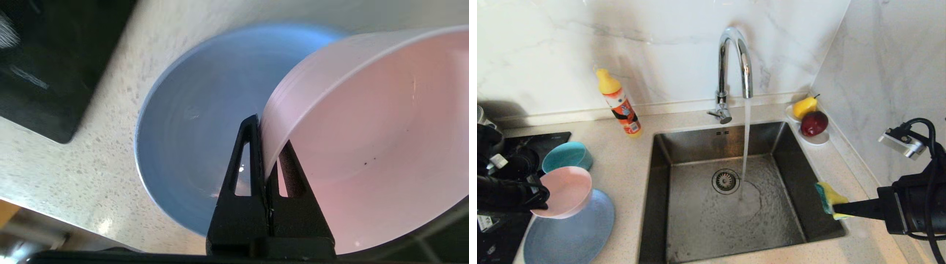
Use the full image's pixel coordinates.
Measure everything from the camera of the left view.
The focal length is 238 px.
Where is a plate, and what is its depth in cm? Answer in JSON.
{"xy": [190, 129], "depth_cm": 19.6}
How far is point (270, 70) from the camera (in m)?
0.18
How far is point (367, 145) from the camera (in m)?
0.16
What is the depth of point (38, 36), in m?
0.16
